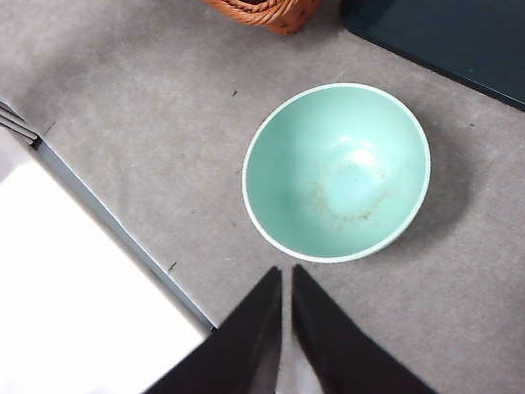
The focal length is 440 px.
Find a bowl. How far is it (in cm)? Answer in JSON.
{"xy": [335, 173], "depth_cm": 33.1}
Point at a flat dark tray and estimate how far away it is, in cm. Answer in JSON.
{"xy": [492, 21], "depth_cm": 32.9}
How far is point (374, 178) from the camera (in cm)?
31.8
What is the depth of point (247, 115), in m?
0.38
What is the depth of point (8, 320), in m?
0.39
